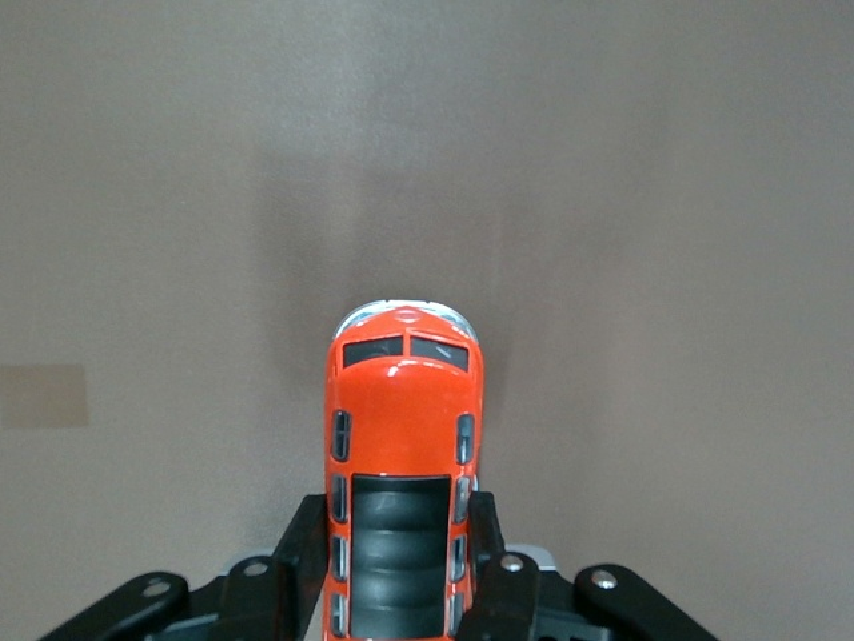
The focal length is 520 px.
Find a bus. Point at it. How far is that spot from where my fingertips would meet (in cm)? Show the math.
Where the fingertips would meet: at (398, 521), depth ≈ 16.4 cm
Bus: at (404, 361), depth ≈ 13.9 cm
Ahead = object depth − fingertip depth = 13.9 − 16.4 = -2.5 cm
Right of the fingertips ≈ 0.3 cm
Down from the fingertips ≈ -5.3 cm
Total distance = √(ahead² + right² + down²) = √((-2.5)² + 0.3² + (-5.3)²) = 5.9 cm
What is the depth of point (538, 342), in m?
0.19
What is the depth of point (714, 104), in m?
0.19
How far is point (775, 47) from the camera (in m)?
0.18
